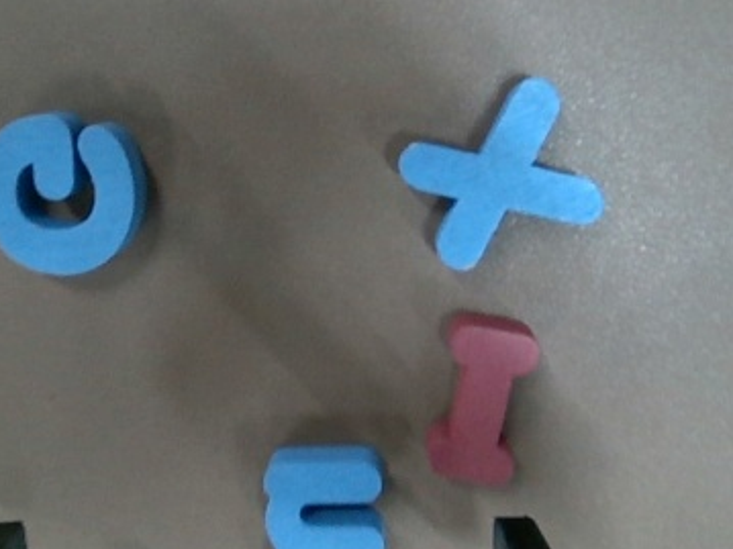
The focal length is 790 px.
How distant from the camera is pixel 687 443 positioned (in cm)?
16.4

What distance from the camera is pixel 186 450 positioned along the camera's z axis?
16.8cm

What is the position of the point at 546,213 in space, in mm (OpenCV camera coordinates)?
(33, -11, 148)

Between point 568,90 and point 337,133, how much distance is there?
4.4 cm

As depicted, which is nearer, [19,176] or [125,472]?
[19,176]

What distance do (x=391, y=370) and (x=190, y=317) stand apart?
0.042 meters

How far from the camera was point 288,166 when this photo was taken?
154mm

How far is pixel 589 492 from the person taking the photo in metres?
0.167

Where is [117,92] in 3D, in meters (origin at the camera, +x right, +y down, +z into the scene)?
(-0.049, -0.036, 0.152)

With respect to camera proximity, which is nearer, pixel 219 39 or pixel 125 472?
pixel 219 39

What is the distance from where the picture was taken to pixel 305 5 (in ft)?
0.482

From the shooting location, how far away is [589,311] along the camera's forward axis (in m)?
0.159

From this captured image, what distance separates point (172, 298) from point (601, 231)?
86 mm

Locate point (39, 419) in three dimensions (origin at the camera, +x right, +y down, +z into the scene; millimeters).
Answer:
(-71, 31, 167)

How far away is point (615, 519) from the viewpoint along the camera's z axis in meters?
0.168

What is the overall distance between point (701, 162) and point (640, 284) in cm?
2.6

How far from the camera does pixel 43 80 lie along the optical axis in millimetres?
151

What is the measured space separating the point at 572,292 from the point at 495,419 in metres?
0.029

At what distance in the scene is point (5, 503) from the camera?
0.563 feet

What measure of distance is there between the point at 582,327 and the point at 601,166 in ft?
0.105
